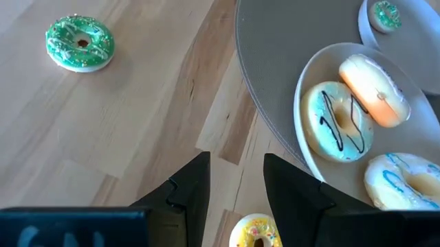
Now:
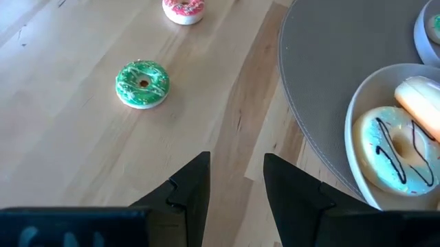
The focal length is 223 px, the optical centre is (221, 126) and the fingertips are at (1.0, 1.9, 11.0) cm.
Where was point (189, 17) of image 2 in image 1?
out of view
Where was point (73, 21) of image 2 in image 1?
out of view
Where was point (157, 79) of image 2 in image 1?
[98, 39]
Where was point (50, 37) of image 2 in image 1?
out of view
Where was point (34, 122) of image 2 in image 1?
out of view
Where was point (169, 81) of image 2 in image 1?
[114, 43]
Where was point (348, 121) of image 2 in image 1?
[297, 92]
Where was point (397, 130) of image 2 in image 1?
[338, 103]
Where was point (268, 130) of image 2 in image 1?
[221, 101]
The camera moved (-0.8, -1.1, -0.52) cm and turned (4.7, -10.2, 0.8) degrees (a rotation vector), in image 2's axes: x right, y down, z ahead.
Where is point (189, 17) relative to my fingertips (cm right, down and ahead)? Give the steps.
In image 1: out of view, so can't triangulate
Estimated depth ≈ 24.4 cm
Right of the camera = (x − centre x) × depth / focal length = (189 − 221) × 24.4 / 223 = -3.5 cm
Down from the camera = (y − centre y) × depth / focal length = (17 − 126) × 24.4 / 223 = -11.9 cm
From the fingertips = (right, down, depth) − fingertips = (-3.5, -11.9, 24.4) − (1.0, 1.9, 11.0) = (-4.5, -13.8, 13.4) cm
Between the fingers? no
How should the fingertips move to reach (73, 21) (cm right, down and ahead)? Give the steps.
In image 1: out of view, so can't triangulate
Estimated depth ≈ 23.7 cm
Right of the camera ≈ -16.0 cm
Down from the camera ≈ -11.3 cm
From the fingertips = (right, down, depth) − fingertips = (-16.0, -11.3, 23.7) − (1.0, 1.9, 11.0) = (-17.0, -13.2, 12.7) cm
Between the fingers? no
